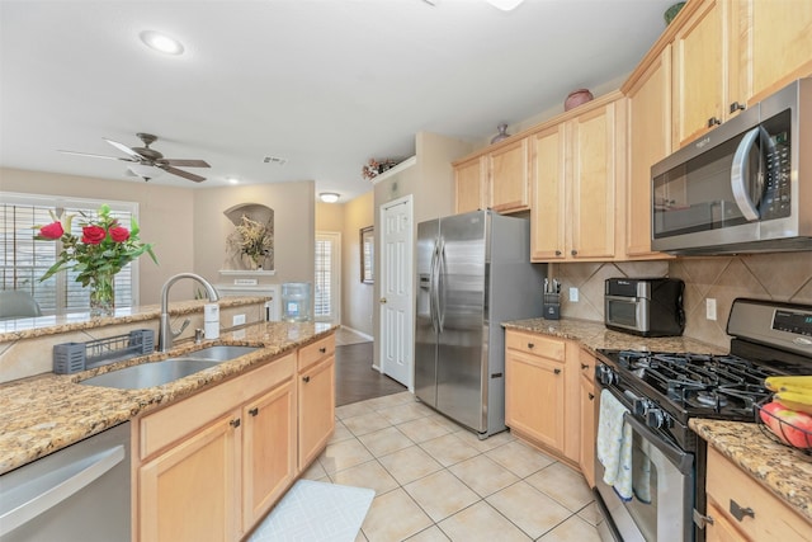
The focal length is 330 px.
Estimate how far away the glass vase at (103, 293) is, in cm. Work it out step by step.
Endpoints: (102, 274), (102, 317)
Real span ≈ 21.7 cm
Span in the image = 317 - 274 = 43 px
Distance from the camera = focal length * real span / span in the image = 330 * 21.7 / 43 = 166.5 cm
